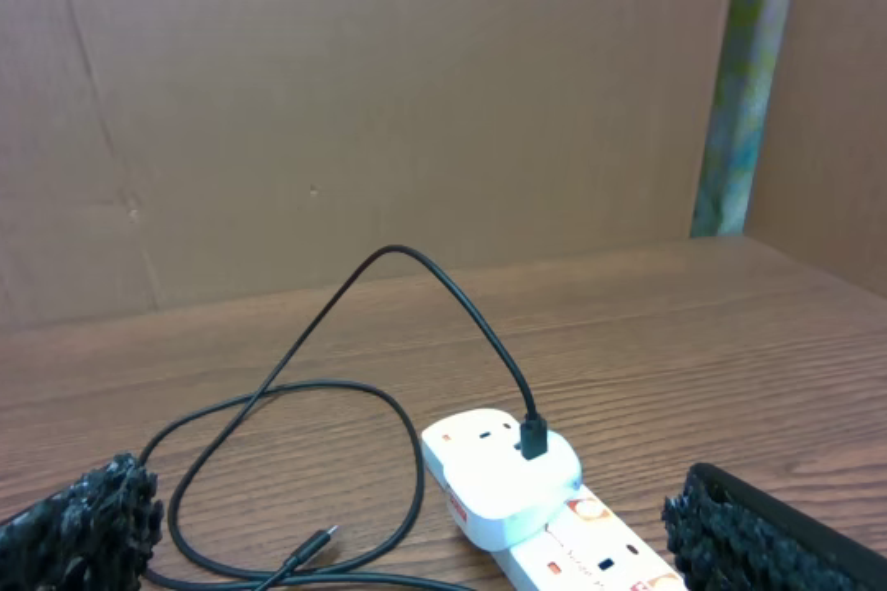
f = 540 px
Input: Vertically, in the tool's frame, how far is it from the tool tip's line to the white adapter @ (506, 491), in mm? Leave out the unit. Positive means up.
Output: -127
Input: Could you tell me how far to the left or right the white adapter @ (506, 491) is from the fingers, in mm? Leave out the unit. Positive means right.
Output: +40
Input: how far in front of the tool tip is the white adapter @ (506, 491), along the approach
[mm] Leave out the unit.
Output: 127
